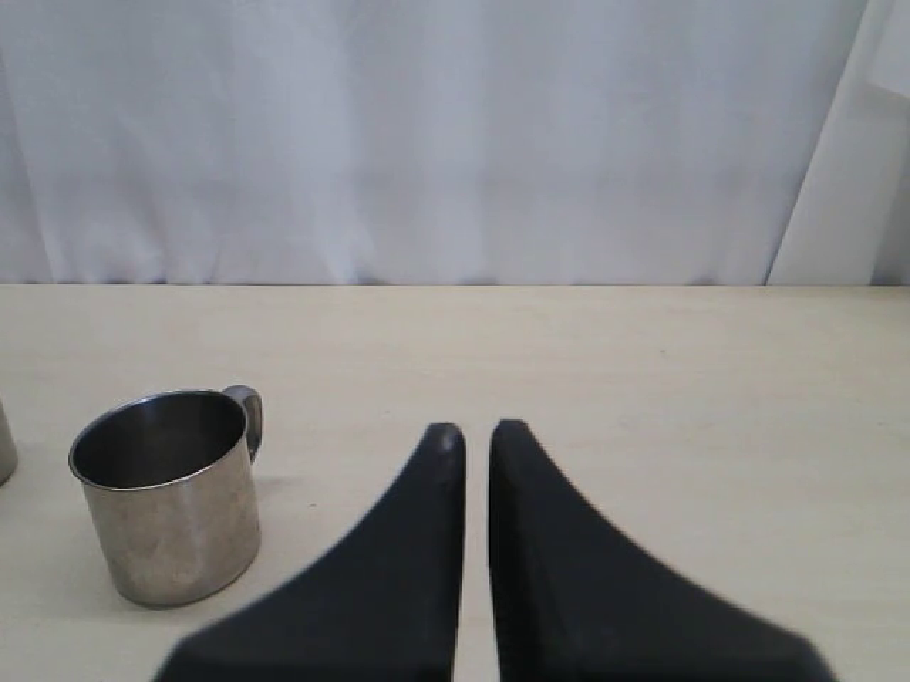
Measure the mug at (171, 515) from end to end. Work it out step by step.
Actual size ≈ 11.1 cm
Opposite edges: (162, 393), (178, 604)
Size in the image = sqrt((178 - 162)^2 + (604 - 393)^2) = 212 px
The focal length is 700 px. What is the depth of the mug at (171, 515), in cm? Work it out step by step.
Depth = focal length * actual size / size in the image = 700 * 11.1 / 212 = 36.7 cm
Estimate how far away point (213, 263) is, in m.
0.71
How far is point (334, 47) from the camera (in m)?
0.61
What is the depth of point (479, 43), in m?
0.61
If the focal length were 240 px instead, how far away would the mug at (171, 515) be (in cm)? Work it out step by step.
Depth = focal length * actual size / size in the image = 240 * 11.1 / 212 = 12.6 cm
